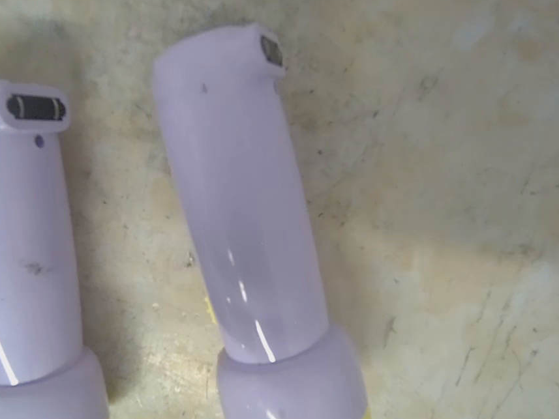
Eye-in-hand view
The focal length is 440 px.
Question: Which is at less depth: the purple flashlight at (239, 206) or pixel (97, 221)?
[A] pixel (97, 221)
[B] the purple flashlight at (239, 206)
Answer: B

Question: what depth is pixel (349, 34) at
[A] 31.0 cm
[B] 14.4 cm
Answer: B

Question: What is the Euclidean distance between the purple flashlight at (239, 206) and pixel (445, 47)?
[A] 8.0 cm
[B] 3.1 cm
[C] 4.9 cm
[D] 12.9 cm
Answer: A

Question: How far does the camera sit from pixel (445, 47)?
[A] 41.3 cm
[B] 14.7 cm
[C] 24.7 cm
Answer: B

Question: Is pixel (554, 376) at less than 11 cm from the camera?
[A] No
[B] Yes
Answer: A

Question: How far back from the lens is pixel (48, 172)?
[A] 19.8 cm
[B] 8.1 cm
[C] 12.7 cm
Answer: C

